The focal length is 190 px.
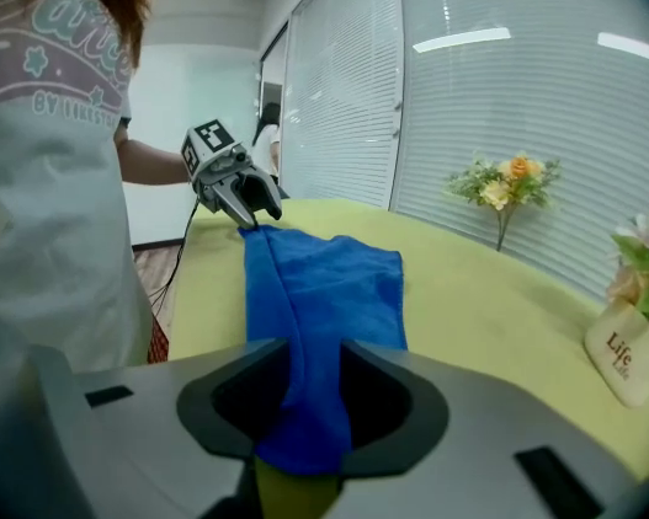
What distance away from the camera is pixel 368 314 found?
0.153 m

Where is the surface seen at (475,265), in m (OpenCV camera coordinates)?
(0.264, 0.012, 0.277)

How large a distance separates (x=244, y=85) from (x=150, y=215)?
1.781 metres

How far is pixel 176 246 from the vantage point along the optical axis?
5.886 feet

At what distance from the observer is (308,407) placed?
0.312 feet

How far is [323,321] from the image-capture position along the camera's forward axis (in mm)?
141

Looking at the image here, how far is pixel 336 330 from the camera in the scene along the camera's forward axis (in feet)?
0.440

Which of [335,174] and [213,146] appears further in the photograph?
[335,174]

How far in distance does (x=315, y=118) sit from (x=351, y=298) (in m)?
1.092

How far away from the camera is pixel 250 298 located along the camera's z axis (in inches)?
5.80

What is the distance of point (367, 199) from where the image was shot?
71.6cm

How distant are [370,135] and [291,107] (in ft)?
2.767

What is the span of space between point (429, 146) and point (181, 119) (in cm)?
225.8

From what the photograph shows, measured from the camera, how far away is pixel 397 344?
0.134m

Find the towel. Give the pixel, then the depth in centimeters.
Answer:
(329, 272), 21.1 centimeters

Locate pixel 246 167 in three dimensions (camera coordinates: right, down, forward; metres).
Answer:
(-0.133, -0.158, 0.282)

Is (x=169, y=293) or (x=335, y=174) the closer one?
(x=335, y=174)

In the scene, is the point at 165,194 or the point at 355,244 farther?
the point at 165,194
